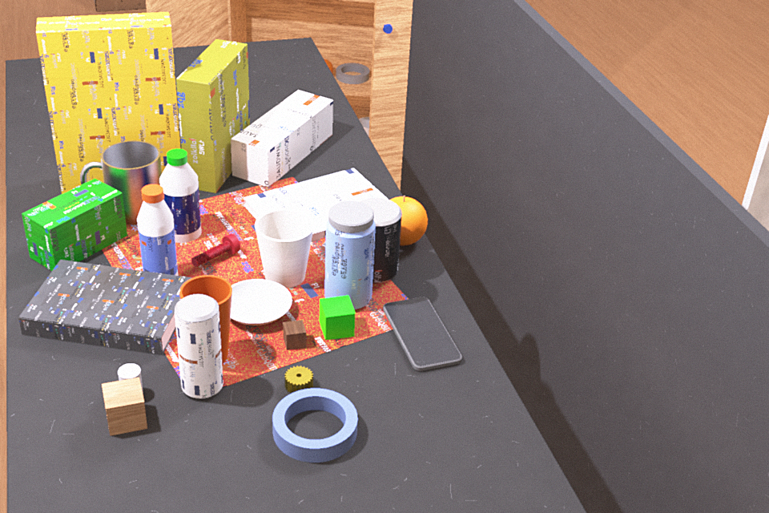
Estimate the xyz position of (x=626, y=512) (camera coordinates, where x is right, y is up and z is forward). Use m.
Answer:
(0.380, -0.403, 1.602)

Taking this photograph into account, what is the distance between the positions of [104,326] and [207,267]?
8.46 inches

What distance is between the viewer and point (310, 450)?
1213 millimetres

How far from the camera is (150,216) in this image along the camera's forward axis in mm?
1418

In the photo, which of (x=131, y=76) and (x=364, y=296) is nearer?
(x=364, y=296)

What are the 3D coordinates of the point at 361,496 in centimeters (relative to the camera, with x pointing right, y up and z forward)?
(-2.7, -27.9, 118.5)

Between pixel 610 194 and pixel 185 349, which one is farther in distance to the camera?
pixel 610 194

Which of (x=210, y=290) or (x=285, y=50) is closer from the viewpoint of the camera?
(x=210, y=290)

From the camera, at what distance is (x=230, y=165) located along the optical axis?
1.745 m

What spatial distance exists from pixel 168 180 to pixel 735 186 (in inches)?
97.08

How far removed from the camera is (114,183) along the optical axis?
1.575 meters

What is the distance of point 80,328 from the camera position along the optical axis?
1363 millimetres

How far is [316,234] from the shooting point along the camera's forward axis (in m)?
1.598

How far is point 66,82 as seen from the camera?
1.569 meters

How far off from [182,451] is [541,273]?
797 millimetres

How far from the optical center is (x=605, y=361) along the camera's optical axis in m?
1.604

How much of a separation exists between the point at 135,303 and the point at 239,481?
0.338 meters
